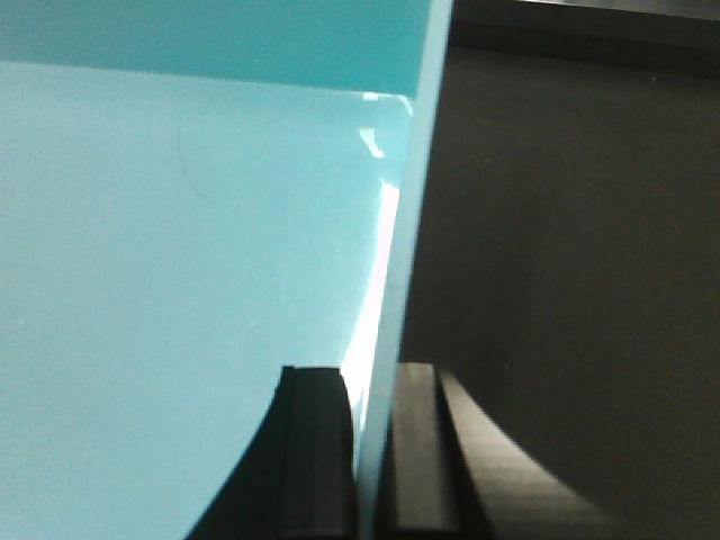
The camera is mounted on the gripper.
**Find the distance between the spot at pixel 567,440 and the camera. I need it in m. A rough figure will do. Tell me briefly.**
0.46 metres from the camera.

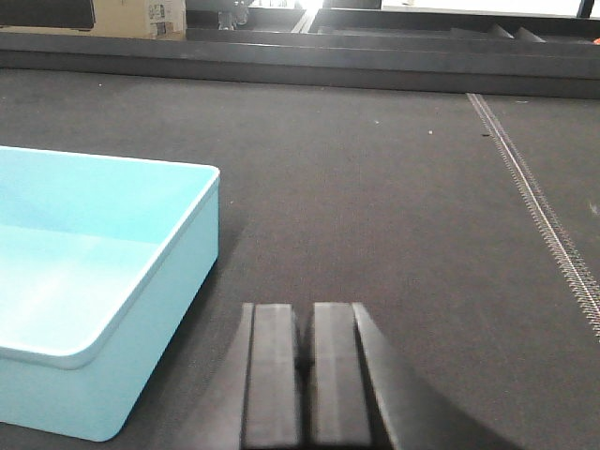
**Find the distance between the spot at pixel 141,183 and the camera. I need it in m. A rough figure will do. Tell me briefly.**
0.47 metres from the camera.

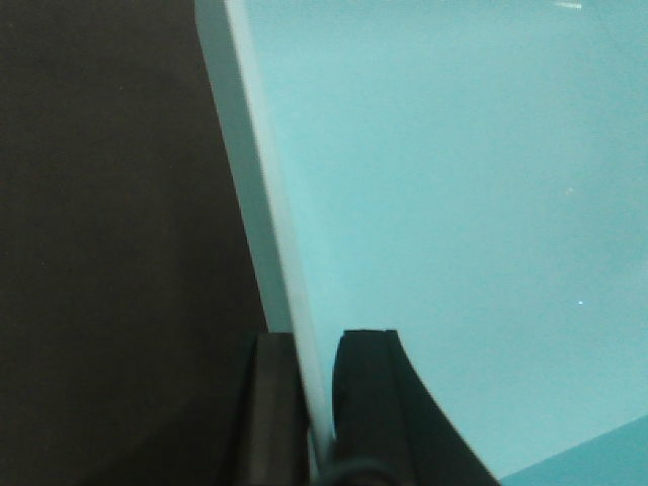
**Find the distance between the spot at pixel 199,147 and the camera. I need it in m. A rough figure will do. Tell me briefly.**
0.53 metres from the camera.

